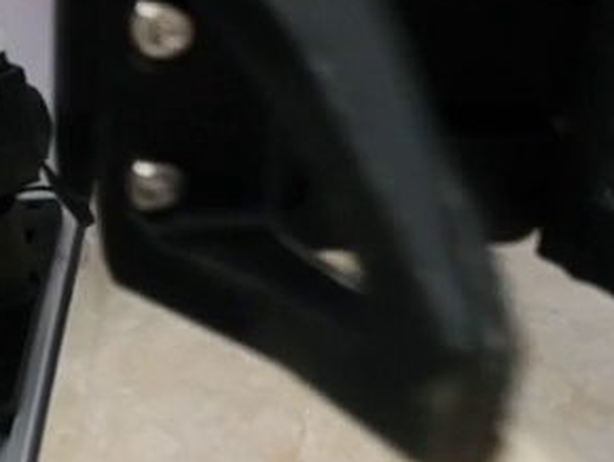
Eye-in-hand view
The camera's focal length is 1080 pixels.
<question>the depth at point (x=572, y=121)? [meters] Tell me briefly.</question>
<answer>Around 0.159 m.</answer>
<question>the depth at point (x=318, y=117)? [meters] Tell me briefly.</question>
<answer>Around 0.094 m.</answer>
<question>the depth at point (x=293, y=331)? [meters] Tell me briefly.</question>
<answer>Around 0.107 m.</answer>
<question>the depth at point (x=39, y=312)? [meters] Tell me briefly.</question>
<answer>Around 0.583 m.</answer>
<question>the depth at point (x=399, y=200)? [meters] Tell me briefly.</question>
<answer>Around 0.087 m.</answer>
<question>the depth at point (x=85, y=418)? [meters] Tell me briefly.</question>
<answer>Around 0.515 m.</answer>
<question>How far from the camera would you say point (x=159, y=278) is? [meters] Answer in a sentence.</question>
<answer>That's 0.132 m.</answer>
<question>how far point (x=85, y=418) from point (x=159, y=278)
[meters] Tell me briefly.</question>
<answer>Roughly 0.403 m in a straight line.</answer>
